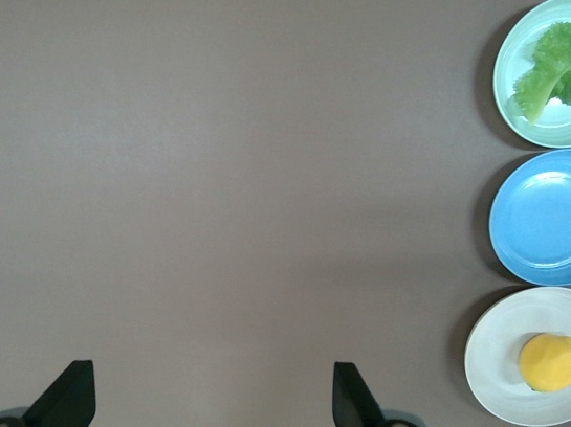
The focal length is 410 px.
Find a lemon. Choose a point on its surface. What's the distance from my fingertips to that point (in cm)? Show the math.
Where the fingertips would meet: at (213, 385), depth ≈ 16.4 cm
Lemon: at (546, 360), depth ≈ 57.8 cm
Forward = object depth - fingertip depth = 57.8 - 16.4 = 41.4 cm
Right of the fingertips ≈ 45.1 cm
Down from the fingertips ≈ 12.3 cm
Distance = √(forward² + right² + down²) = √(41.4² + 45.1² + 12.3²) = 62.4 cm
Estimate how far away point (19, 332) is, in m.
0.667
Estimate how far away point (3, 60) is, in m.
0.599
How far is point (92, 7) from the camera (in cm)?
58.1
